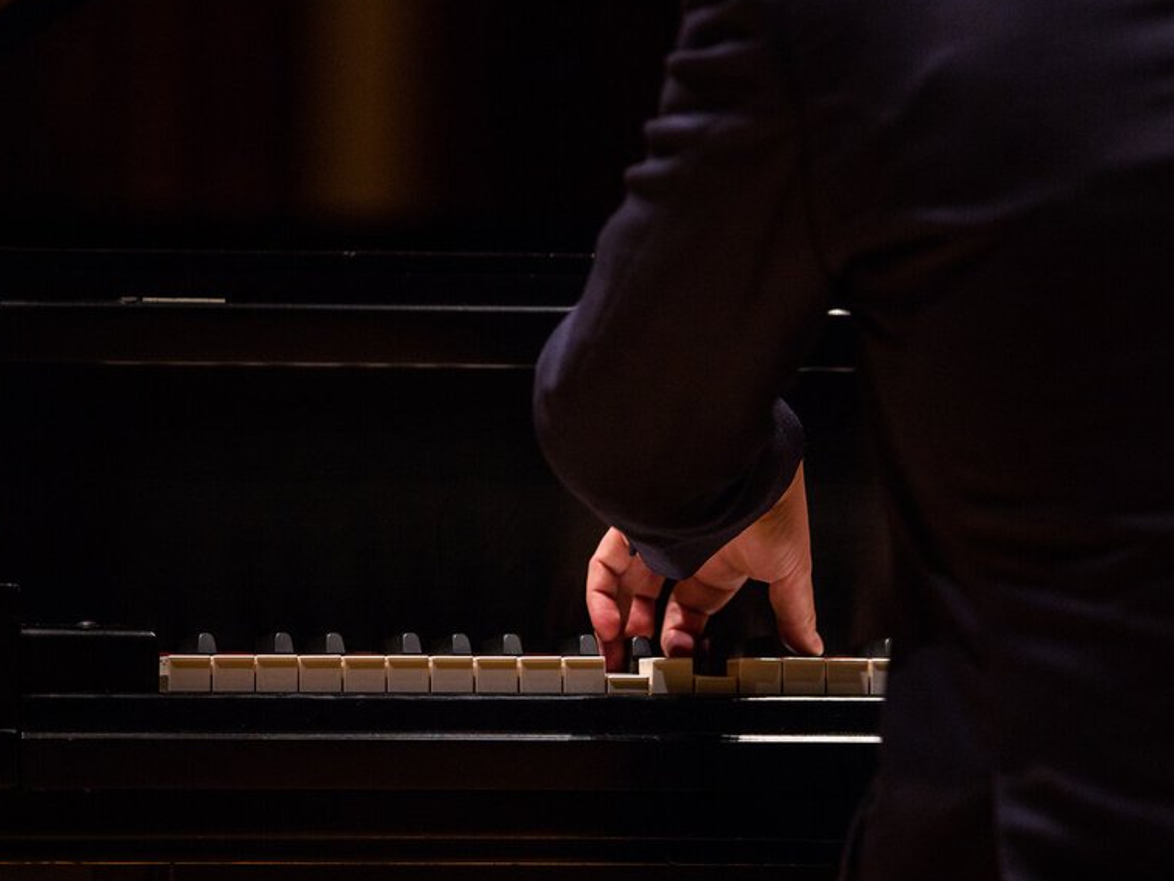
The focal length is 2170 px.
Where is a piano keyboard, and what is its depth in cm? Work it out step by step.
Pixel: (506, 670)
Edge pixels: (158, 664), (884, 677)
Span in the image = sqrt((884 - 158)^2 + (677 - 664)^2) = 726 px
Physical span ≈ 38.7 cm
Distance from the camera = focal length * physical span / span in the image = 2170 * 38.7 / 726 = 115.7 cm
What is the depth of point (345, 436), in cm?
129.7
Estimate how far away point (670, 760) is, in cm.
114.6
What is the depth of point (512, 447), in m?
1.310
